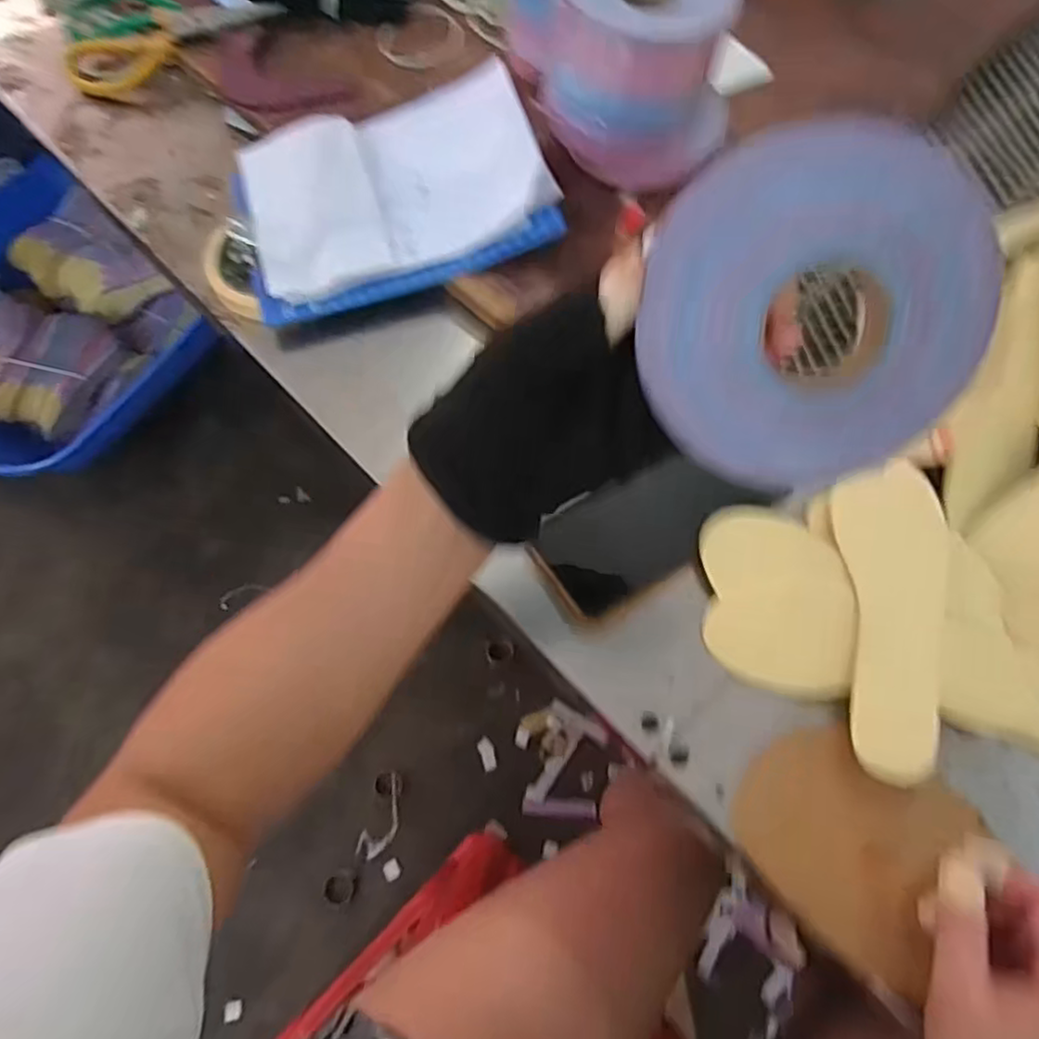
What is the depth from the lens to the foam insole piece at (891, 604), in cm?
38.4
